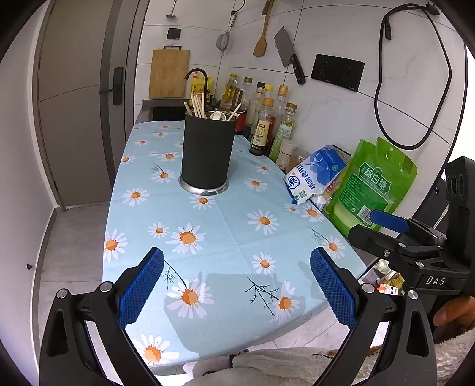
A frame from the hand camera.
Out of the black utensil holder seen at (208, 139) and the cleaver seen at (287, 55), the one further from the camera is the cleaver.
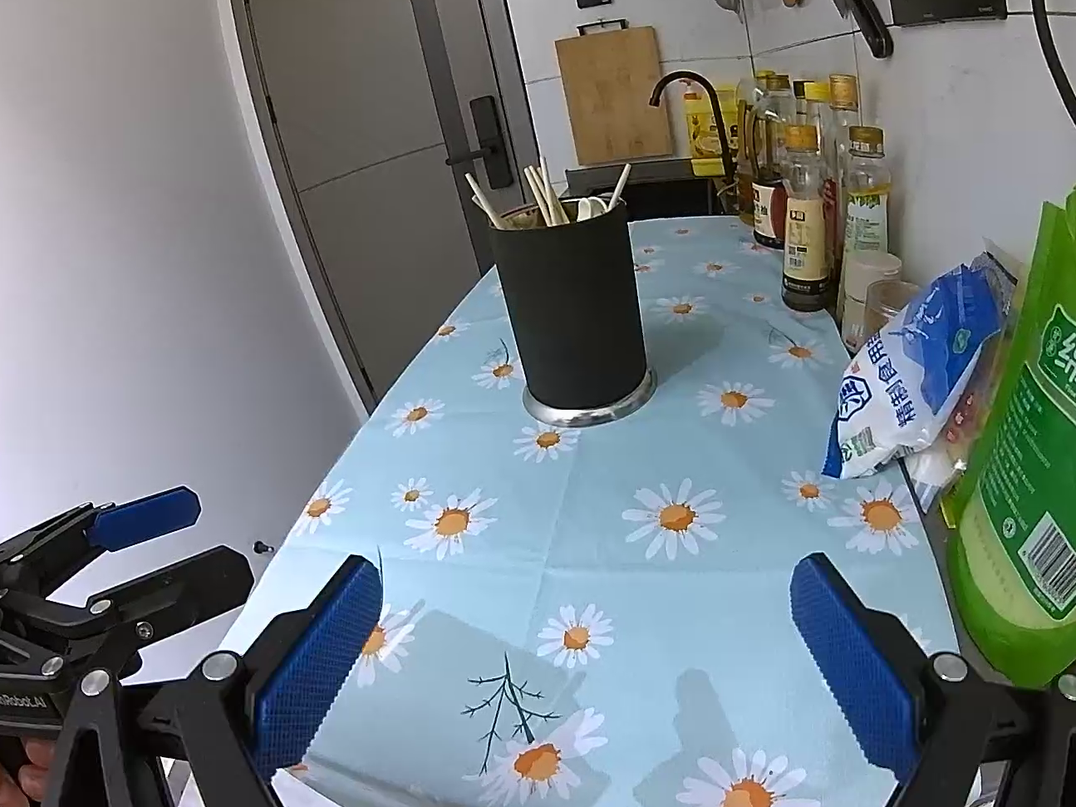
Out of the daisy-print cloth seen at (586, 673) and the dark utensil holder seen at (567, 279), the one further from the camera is the dark utensil holder.
